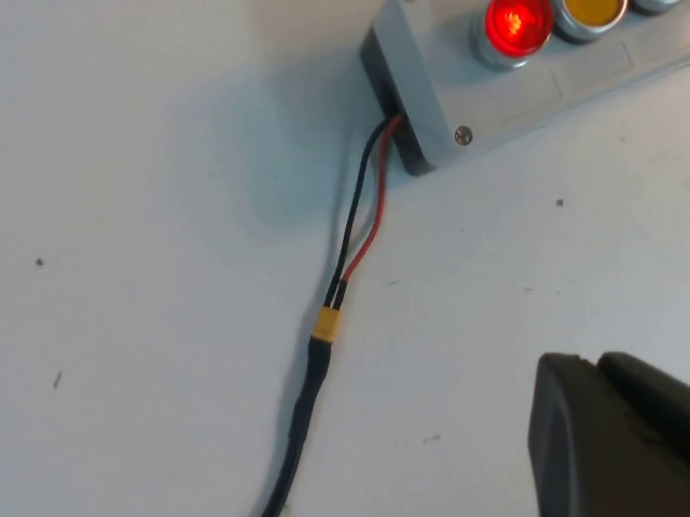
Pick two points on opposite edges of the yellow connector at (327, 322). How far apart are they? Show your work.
Real size ≈ 1.6 cm
Opposite edges: (321, 341), (332, 308)
Apparent size = √((332 − 321)² + (341 − 308)²) = 35 px
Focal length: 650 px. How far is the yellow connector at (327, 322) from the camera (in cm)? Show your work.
Depth = focal length × real size ÷ apparent size = 650 × 1.6 ÷ 35 = 29.7 cm
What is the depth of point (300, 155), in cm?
31.8
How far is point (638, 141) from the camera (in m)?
0.334
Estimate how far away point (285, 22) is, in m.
0.324
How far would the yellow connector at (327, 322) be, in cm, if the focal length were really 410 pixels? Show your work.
Depth = focal length × real size ÷ apparent size = 410 × 1.6 ÷ 35 = 18.7 cm
